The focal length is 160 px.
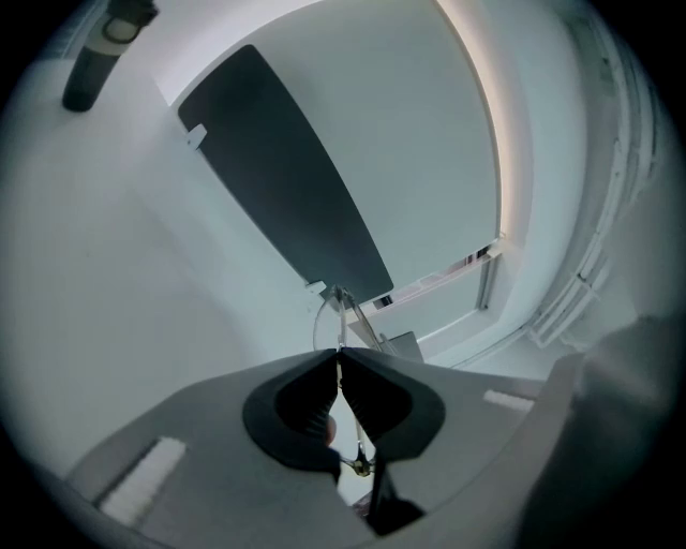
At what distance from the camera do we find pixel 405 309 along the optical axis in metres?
1.032

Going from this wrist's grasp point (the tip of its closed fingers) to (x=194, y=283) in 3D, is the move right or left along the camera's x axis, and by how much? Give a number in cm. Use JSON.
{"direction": "left", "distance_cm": 23.5}

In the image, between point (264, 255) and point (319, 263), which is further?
point (319, 263)

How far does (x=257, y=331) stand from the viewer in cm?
27.5

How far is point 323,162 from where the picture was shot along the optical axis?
31.3cm

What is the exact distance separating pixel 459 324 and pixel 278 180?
5.455ft

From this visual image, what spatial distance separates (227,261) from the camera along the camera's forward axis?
0.911ft

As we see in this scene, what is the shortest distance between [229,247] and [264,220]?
0.127 metres

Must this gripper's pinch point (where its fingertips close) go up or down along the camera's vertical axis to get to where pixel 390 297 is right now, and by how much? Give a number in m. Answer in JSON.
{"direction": "down", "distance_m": 0.109}

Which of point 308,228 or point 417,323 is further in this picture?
point 417,323

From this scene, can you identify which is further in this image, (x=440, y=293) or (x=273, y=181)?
(x=440, y=293)

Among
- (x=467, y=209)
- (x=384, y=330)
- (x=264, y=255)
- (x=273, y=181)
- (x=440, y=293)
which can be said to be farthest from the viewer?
(x=384, y=330)

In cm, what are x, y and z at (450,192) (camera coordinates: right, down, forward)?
(43.7, -32.6, 53.8)

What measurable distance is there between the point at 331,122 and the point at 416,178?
0.340 metres

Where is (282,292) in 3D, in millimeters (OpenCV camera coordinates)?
(-152, 48, 399)

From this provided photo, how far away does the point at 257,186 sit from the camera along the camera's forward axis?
33.1cm

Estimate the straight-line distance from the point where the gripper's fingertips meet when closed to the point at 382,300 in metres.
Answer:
0.985

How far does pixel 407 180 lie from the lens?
50.5 cm

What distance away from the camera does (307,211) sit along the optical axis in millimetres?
381

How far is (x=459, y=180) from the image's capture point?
0.507 metres

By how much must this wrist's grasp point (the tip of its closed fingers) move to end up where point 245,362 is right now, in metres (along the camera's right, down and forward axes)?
(-0.163, 0.092, 0.110)

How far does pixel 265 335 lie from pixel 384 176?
0.576 m

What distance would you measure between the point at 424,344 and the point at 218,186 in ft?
5.498

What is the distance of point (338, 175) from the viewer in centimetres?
33.4

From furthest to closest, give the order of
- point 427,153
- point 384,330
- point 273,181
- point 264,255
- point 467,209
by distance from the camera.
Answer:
point 384,330 > point 467,209 > point 427,153 > point 264,255 > point 273,181

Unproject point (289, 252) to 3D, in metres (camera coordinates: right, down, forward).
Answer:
(-0.149, -0.060, 0.450)

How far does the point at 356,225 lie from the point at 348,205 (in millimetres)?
57
